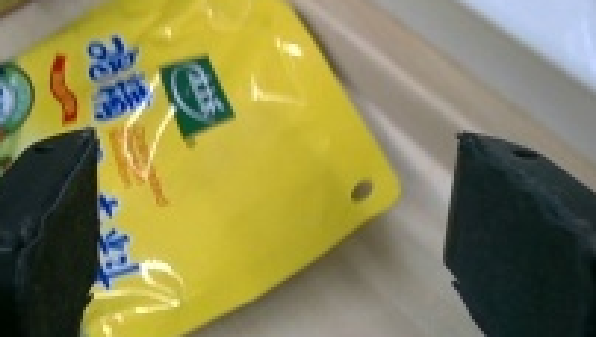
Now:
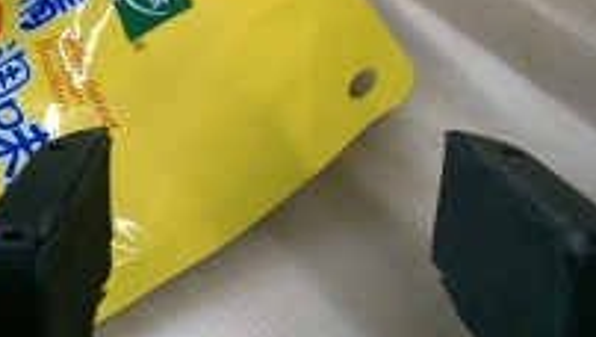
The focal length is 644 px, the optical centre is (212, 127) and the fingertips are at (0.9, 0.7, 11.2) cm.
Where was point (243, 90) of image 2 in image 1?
[270, 186]
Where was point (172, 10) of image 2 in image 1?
[218, 119]
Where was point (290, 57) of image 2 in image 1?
[308, 165]
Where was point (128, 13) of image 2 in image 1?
[183, 117]
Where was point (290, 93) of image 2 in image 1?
[306, 191]
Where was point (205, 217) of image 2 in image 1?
[233, 279]
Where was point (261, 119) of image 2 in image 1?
[282, 209]
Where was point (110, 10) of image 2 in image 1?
[170, 113]
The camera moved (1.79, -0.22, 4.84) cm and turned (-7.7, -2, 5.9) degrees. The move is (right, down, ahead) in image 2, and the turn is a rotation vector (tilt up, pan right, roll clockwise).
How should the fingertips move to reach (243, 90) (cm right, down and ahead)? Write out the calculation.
In image 1: (270, 186)
Lens distortion: small
Corrected for the turn = (270, 186) rotated by (7.7, 2, -5.9) degrees = (294, 92)
Shift in x = 294 - 243 = 51 px
Pixels from centre = 294 - 212 = 82 px
Depth = (focal length · move right - pixels from centre · move ahead) / shift = (644 · 1.79 - 82 · 4.84) / 51 = (1152.76 - 396.88) / 51 = 755.88 / 51 = 14.8 cm
Right of the camera = (x - centre x) · depth / focal length = (243 - 212) · 14.8 / 644 = 0.7 cm
Down from the camera = (y - centre y) · depth / focal length = (90 - 127) · 14.8 / 644 = -0.9 cm
Offset = (right, down, depth) - fingertips = (0.7, -0.9, 14.8) - (0.9, 0.7, 11.2) = (-0.2, -1.6, 3.6) cm
Is that point where the fingertips would close? no
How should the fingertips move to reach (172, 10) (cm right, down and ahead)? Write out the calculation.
In image 1: (218, 119)
Lens distortion: small
Corrected for the turn = (218, 119) rotated by (7.7, 2, -5.9) degrees = (235, 30)
Shift in x = 235 - 172 = 63 px
Pixels from centre = 235 - 212 = 23 px
Depth = (focal length · move right - pixels from centre · move ahead) / shift = (644 · 1.79 - 23 · 4.84) / 63 = (1152.76 - 111.32) / 63 = 1041.44 / 63 = 16.5 cm
Right of the camera = (x - centre x) · depth / focal length = (172 - 212) · 16.5 / 644 = -1.0 cm
Down from the camera = (y - centre y) · depth / focal length = (10 - 127) · 16.5 / 644 = -3.0 cm
Offset = (right, down, depth) - fingertips = (-1.0, -3.0, 16.5) - (0.9, 0.7, 11.2) = (-1.9, -3.7, 5.3) cm
Is that point where the fingertips would close? no
